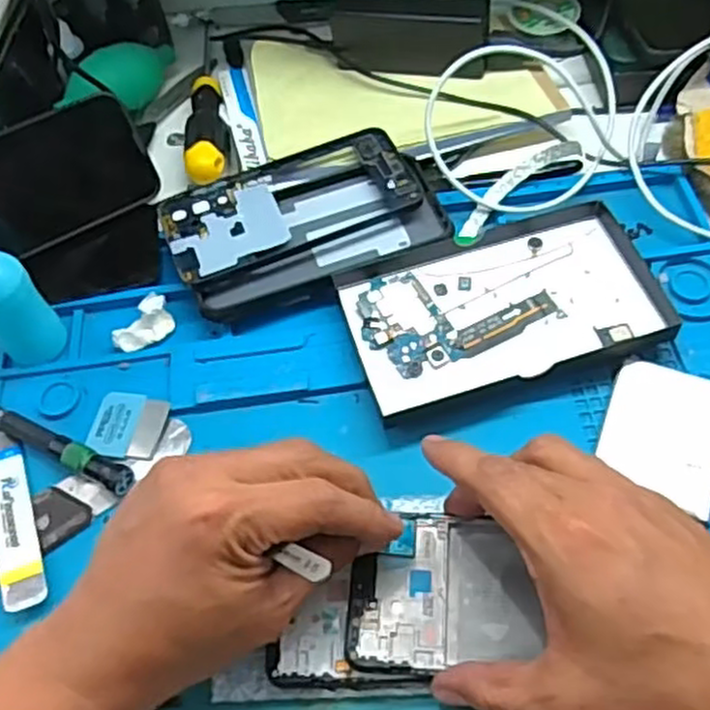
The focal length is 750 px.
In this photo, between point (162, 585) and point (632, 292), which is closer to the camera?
point (162, 585)

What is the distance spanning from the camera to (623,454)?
395 millimetres

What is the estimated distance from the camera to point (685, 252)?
1.523 ft

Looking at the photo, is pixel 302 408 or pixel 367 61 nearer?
pixel 302 408

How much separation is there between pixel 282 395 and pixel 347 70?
0.283 meters

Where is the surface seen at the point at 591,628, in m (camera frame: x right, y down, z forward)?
(0.085, 0.098, 0.269)

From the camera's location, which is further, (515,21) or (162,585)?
(515,21)

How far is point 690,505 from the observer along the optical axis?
0.376 metres

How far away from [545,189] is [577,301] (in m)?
0.097

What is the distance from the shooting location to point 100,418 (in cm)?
43.4

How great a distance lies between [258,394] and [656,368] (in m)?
0.225

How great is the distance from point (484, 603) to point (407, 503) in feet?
0.210

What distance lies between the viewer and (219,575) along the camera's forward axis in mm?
294

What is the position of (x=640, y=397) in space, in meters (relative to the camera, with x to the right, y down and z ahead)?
(0.159, 0.023, 0.411)

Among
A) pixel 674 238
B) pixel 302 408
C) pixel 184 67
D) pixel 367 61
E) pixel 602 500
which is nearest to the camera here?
pixel 602 500

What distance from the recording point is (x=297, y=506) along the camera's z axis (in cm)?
30.5

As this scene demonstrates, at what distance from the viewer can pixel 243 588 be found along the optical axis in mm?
299

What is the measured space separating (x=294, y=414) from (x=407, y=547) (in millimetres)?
104

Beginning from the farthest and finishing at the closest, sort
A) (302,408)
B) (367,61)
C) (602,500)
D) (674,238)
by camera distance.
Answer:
(367,61)
(674,238)
(302,408)
(602,500)

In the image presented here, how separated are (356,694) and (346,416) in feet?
0.472

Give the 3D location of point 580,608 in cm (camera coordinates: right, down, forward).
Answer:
(8.2, 9.2, 27.1)

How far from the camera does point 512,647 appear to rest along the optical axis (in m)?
0.340

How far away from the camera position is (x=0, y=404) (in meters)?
0.441
